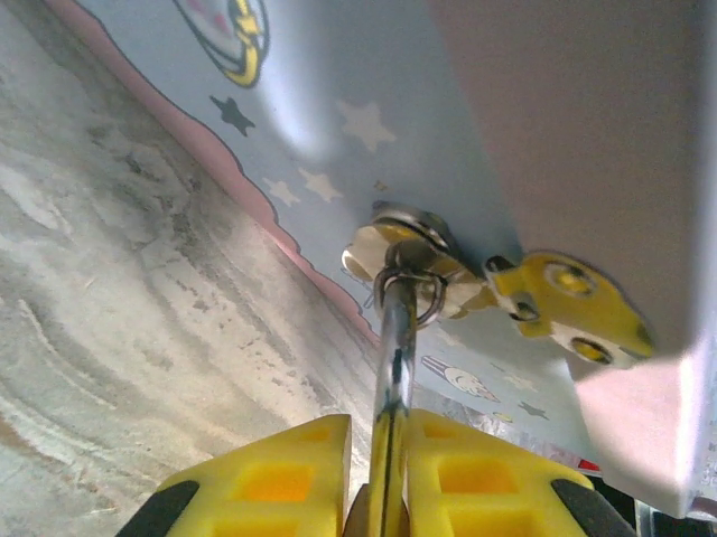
Q1. Not the pixel distance, the real one: how far is pixel (242, 487) from pixel (34, 84)?
A1. About 0.065 m

Q2. What's the depth to pixel (34, 84)?
A2. About 0.061 m

Q3. Where along the depth axis is pixel (276, 237), counting from the camera?
A3. About 0.097 m

Q4. Range to pixel (259, 358)?
A4. About 0.101 m

Q5. What's the z-distance of pixel (42, 330) from the camera?
A5. About 0.068 m

